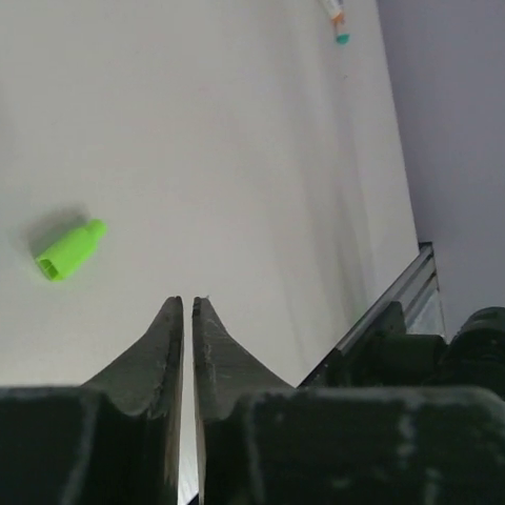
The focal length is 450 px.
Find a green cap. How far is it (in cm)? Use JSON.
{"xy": [64, 257], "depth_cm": 19.7}
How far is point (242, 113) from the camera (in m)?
0.328
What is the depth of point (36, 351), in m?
0.191
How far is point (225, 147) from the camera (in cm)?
30.9
